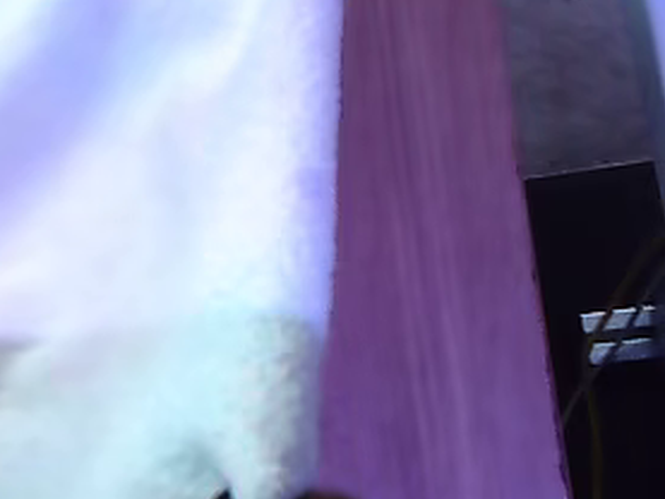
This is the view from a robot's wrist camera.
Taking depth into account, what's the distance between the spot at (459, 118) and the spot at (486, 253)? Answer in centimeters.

About 3.3cm

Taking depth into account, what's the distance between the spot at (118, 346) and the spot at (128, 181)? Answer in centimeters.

About 3.9cm

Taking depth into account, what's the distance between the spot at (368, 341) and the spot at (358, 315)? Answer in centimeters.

About 0.6cm

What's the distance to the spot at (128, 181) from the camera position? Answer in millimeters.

About 241mm

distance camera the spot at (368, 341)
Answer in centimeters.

About 24.6cm

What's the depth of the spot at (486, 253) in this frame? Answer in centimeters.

About 25.0cm

